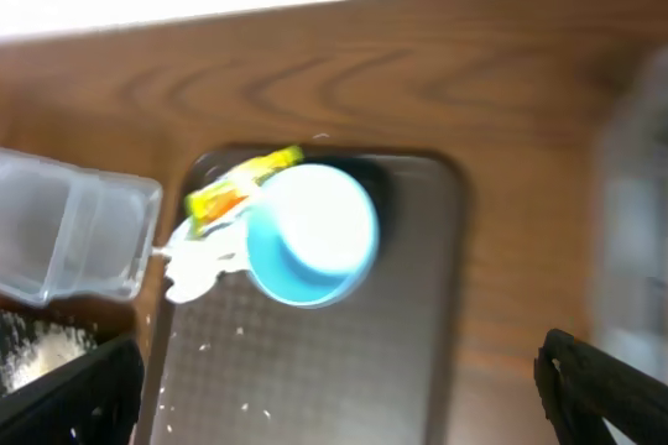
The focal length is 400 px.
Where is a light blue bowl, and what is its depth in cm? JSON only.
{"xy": [304, 276], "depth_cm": 37.7}
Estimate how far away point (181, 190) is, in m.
0.453
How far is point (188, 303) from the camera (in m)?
0.426
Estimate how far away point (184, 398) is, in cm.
40.8
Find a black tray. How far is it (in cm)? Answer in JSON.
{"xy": [271, 372], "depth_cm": 37.9}
